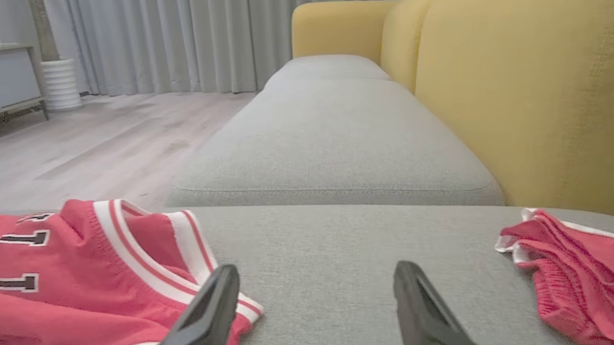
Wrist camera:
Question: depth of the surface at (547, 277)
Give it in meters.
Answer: 0.246 meters

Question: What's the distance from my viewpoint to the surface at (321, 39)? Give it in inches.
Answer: 108.6 inches

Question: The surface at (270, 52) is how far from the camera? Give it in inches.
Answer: 144.5 inches

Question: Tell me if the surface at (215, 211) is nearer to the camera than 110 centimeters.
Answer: Yes

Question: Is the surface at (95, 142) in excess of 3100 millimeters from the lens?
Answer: No

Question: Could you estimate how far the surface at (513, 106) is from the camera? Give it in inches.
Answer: 25.9 inches

